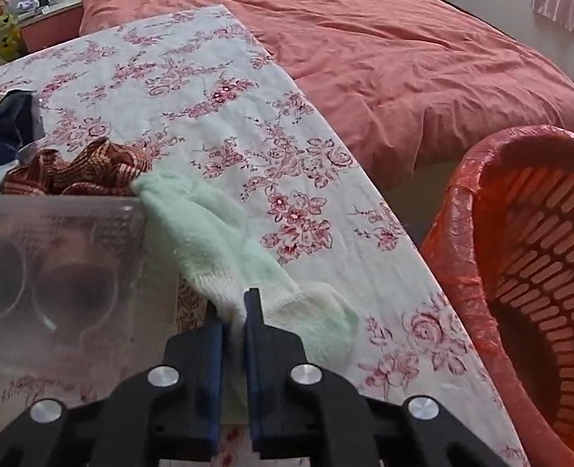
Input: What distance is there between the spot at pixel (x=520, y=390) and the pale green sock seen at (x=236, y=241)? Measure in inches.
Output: 5
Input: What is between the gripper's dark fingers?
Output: A pale green and white cloth item
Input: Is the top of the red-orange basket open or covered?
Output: Open
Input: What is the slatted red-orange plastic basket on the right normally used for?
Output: It is normally used for holding or carrying things such as laundry.
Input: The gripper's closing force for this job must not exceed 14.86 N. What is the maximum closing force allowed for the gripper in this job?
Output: The maximum closing force allowed is 14.86 N.
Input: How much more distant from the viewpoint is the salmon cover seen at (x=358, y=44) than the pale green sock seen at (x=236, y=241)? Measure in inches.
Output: 30
